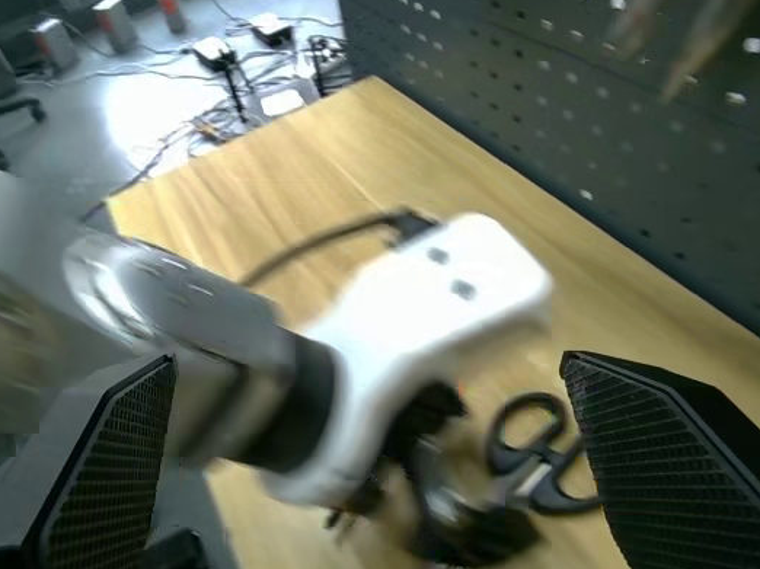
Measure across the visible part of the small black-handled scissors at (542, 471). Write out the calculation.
Actual size: about 6.3 cm
Endpoints: (533, 394), (548, 514)
Size in the image = sqrt((548 - 533)^2 + (514 - 394)^2) = 121 px
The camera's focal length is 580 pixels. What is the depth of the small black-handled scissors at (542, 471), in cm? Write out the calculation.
Distance from the camera = focal length * actual size / size in the image = 580 * 6.3 / 121 = 30.2 cm
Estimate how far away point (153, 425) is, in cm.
9.3
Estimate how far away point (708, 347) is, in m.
0.293
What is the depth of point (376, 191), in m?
0.448
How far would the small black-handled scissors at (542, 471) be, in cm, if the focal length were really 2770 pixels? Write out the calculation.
Distance from the camera = focal length * actual size / size in the image = 2770 * 6.3 / 121 = 144.2 cm
